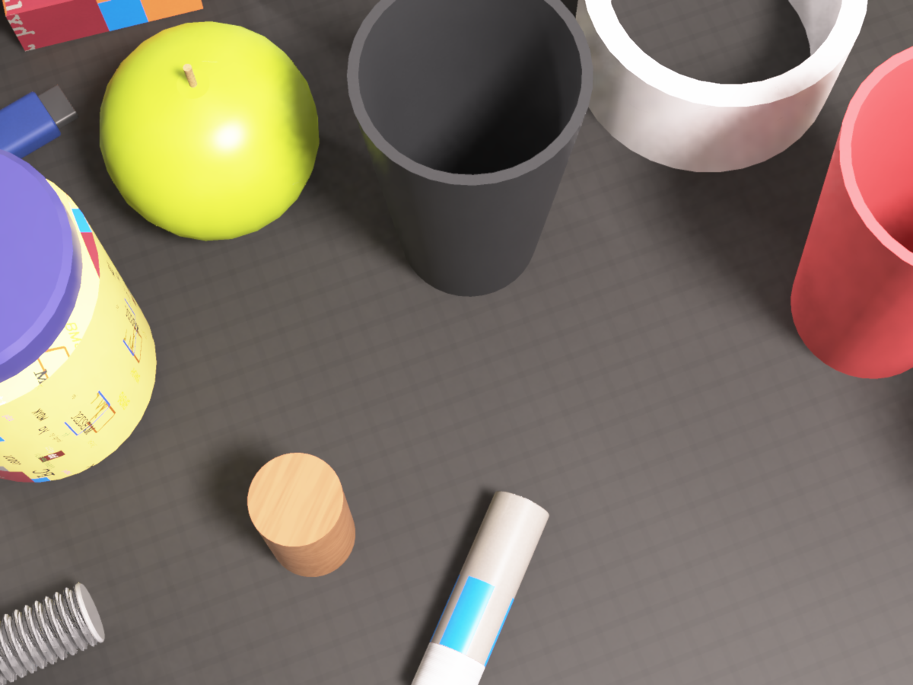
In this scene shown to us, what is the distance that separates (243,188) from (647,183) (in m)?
0.141

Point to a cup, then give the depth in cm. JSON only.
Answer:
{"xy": [469, 121], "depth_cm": 47.9}

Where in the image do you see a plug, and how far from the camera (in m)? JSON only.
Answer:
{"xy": [34, 121], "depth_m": 0.509}

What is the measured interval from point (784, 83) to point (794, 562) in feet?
0.492

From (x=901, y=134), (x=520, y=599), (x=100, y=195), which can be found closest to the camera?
(x=901, y=134)

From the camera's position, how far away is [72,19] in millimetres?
518

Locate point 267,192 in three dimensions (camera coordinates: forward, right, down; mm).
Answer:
(465, -59, -47)

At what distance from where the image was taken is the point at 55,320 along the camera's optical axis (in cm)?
39.1

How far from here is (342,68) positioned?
20.73 inches

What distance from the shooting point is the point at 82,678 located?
0.461 meters

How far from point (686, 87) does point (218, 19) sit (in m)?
0.172

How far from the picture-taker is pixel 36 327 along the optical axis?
0.386 meters

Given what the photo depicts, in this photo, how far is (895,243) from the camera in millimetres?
383

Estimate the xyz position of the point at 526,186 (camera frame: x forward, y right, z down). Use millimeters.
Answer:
(404, 19, -42)

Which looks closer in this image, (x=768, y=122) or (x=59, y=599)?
(x=59, y=599)

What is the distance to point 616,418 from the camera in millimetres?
486

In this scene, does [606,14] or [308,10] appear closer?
[606,14]

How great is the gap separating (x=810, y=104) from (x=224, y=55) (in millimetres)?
189

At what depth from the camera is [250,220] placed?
0.472 metres
